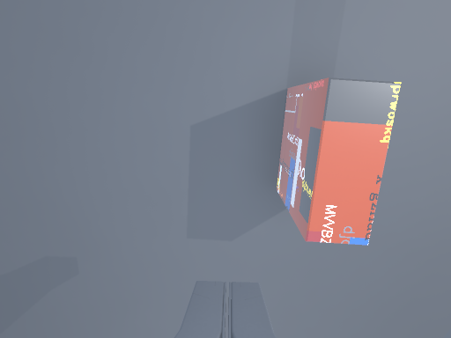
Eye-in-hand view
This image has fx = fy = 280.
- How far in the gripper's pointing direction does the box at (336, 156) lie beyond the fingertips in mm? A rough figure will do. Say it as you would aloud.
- fifty-two millimetres
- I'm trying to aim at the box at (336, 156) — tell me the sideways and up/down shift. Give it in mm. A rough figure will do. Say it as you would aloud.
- fifty-two millimetres to the right / forty millimetres up
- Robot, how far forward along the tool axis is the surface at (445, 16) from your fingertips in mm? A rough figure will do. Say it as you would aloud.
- one hundred forty-seven millimetres
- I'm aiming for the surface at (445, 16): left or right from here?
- right
